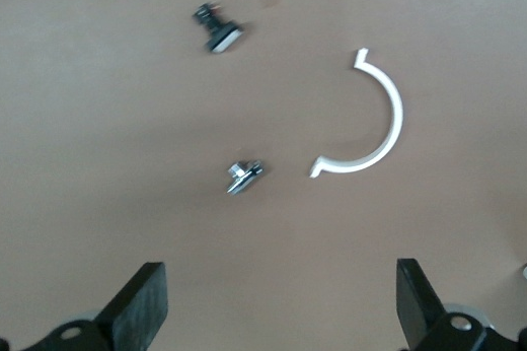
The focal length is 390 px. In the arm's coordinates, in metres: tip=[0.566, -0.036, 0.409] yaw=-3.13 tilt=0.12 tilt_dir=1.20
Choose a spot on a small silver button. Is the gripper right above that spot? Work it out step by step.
Small silver button: pixel (245, 174)
Going straight down, the gripper lands at: (313, 108)
Error right in the image: about -0.100 m
Error up in the image: about -0.094 m
Image right, in the arm's axes = (cos(yaw), sin(yaw)) = (cos(-3.13), sin(-3.13)) = (-1.000, -0.012)
Image up, in the arm's axes = (-sin(yaw), cos(yaw)) = (0.012, -1.000)
Move = error right * image right + error up * image up = -0.100 * (-1.000, -0.012) + (-0.094) * (0.012, -1.000) = (0.099, 0.095) m
New position = tip + move = (0.566, -0.036) + (0.099, 0.095) = (0.665, 0.059) m
Distance to move = sqrt(0.099^2 + 0.095^2) = 0.137 m
Lined up (within 0.02 m)? 0.137 >= 0.02, so no
